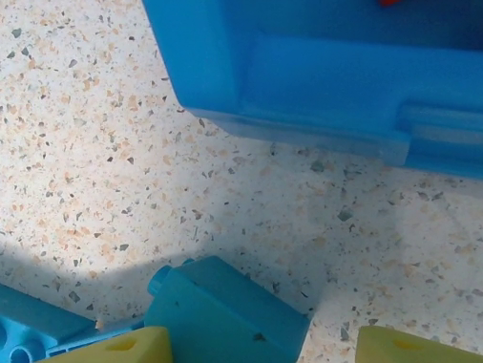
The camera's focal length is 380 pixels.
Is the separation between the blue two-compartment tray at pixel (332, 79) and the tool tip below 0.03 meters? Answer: No.
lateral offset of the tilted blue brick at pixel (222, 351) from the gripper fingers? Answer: Left: 0.010 meters.
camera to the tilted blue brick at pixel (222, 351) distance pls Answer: 0.090 meters.
